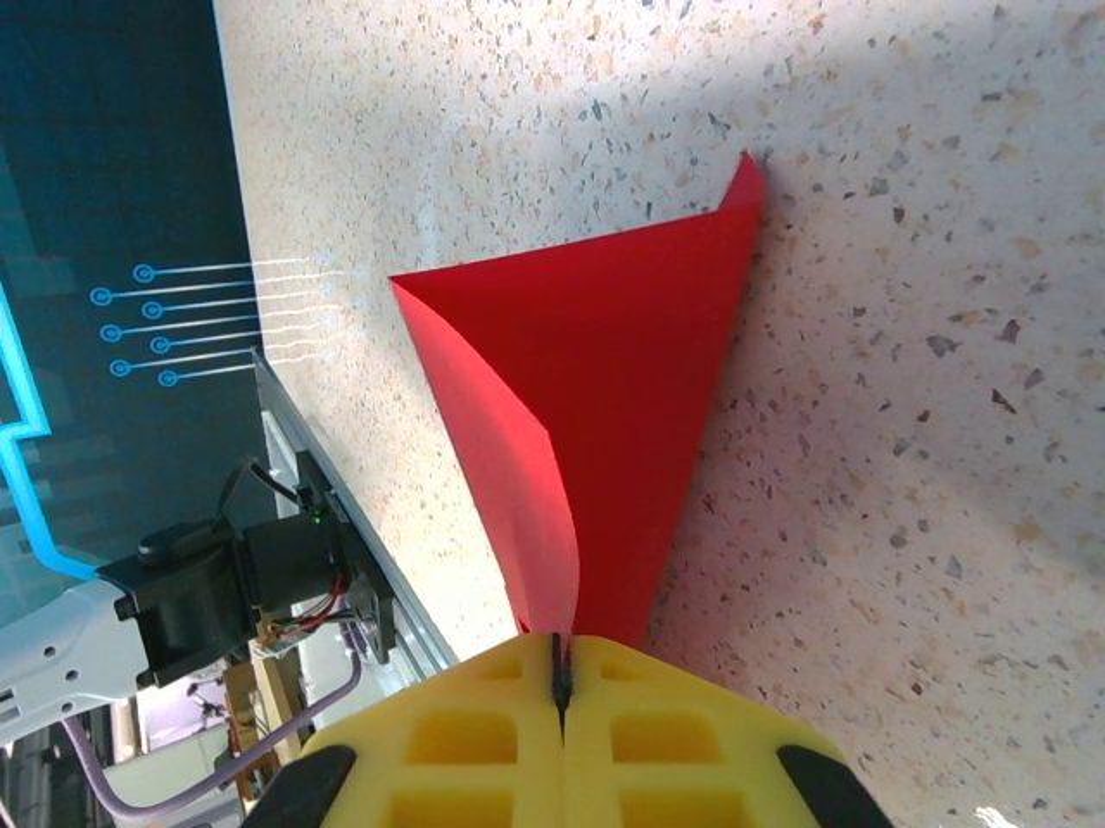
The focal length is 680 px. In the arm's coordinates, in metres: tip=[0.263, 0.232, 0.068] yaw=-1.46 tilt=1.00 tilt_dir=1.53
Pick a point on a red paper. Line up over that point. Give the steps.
Red paper: pixel (574, 357)
Where the gripper would land: (848, 543)
Gap right in the picture ≈ -0.029 m
Gap up in the picture ≈ 0.035 m
Picture right, in the arm's axes = (cos(yaw), sin(yaw)) = (cos(-1.46), sin(-1.46)) = (0.111, -0.994)
Picture up, in the arm's axes = (-sin(yaw), cos(yaw)) = (0.994, 0.111)
Move = gap right × picture right + gap up × picture up = -0.029 × (0.111, -0.994) + 0.035 × (0.994, 0.111) = (0.032, 0.033) m
New position = tip + move = (0.263, 0.232) + (0.032, 0.033) = (0.295, 0.265) m
Length of the move = √(0.032² + 0.033²) = 0.046 m
Lined up before moving (within 0.02 m)? 0.046 ≥ 0.02, so no
